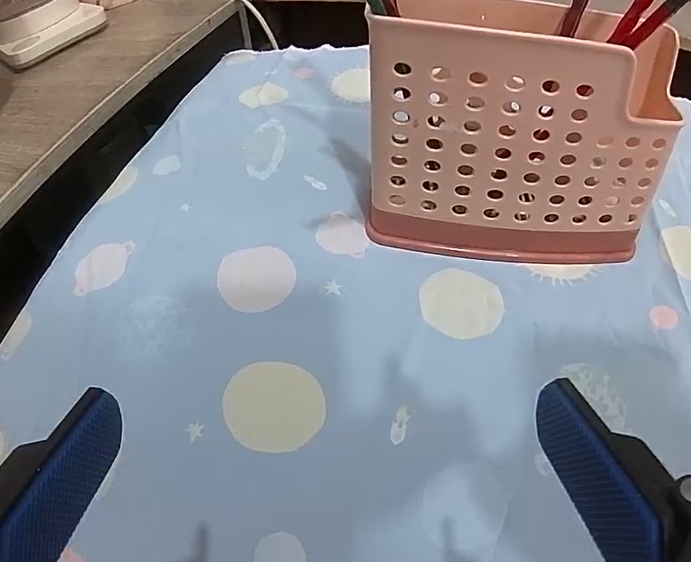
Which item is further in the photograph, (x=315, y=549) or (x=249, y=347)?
(x=249, y=347)

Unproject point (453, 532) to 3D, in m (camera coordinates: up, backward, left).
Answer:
(-0.115, -0.209, -0.049)

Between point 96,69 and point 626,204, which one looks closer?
point 626,204

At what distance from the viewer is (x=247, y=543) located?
209mm

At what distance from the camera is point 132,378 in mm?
265

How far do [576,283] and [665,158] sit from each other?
3.75 inches

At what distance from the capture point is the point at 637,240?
314mm

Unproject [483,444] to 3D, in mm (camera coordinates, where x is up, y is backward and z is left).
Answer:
(-81, -235, -68)

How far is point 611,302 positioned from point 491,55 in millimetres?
166

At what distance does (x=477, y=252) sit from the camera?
0.309 metres

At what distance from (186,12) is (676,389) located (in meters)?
0.612

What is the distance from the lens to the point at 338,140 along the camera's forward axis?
1.285 feet

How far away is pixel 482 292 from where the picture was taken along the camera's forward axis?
29.3 cm

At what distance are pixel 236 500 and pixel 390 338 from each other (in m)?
0.118

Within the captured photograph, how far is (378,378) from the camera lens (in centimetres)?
26.2

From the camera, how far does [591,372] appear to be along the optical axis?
25.4cm

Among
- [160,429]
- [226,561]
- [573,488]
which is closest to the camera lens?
[573,488]

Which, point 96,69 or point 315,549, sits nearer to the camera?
point 315,549

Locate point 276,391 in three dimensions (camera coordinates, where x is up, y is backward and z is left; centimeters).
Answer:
(-5.8, -26.0, 3.5)

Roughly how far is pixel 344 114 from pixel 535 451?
30.8 centimetres

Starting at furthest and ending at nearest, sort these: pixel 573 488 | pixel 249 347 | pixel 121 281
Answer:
pixel 121 281
pixel 249 347
pixel 573 488

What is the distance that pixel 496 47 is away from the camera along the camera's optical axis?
0.703ft

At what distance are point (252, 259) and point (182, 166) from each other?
122mm
